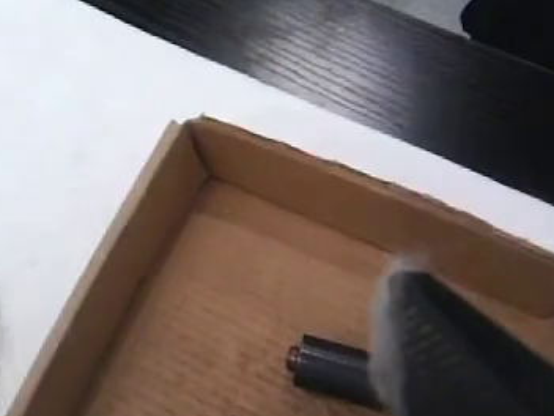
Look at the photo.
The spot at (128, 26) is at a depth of 35 cm.
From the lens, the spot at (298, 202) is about 30 cm away.
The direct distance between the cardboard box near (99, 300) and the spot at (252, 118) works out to 11 cm.
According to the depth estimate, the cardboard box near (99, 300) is 27 cm from the camera.
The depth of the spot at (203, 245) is 31 cm.
